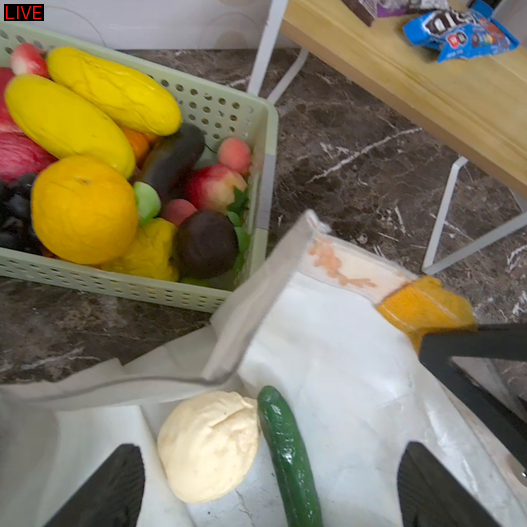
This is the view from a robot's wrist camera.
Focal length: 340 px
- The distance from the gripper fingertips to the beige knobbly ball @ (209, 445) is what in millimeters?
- Distance is 175 mm.
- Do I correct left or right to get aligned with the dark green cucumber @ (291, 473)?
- Right.
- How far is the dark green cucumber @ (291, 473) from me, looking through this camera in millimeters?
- The dark green cucumber @ (291, 473) sits about 267 mm away.
